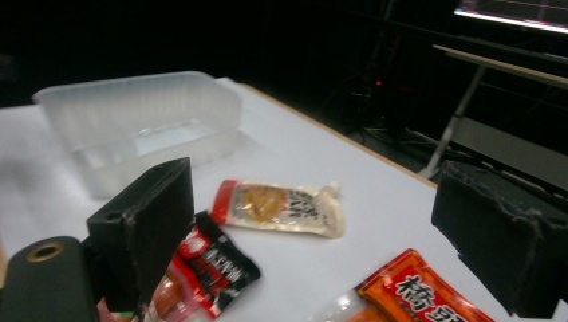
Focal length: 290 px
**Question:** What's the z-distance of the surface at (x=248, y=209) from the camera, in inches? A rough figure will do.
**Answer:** About 14 in.

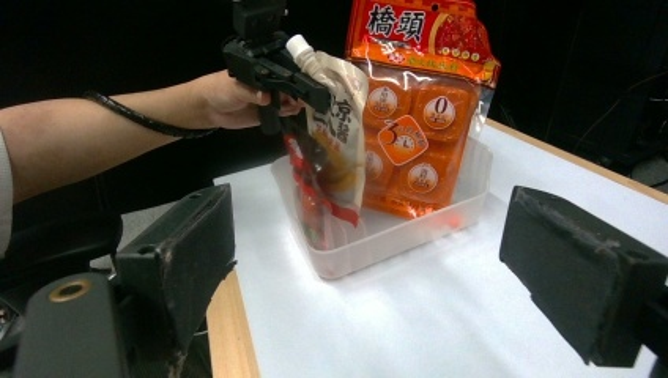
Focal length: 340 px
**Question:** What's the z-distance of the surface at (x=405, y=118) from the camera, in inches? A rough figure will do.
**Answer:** About 16 in.

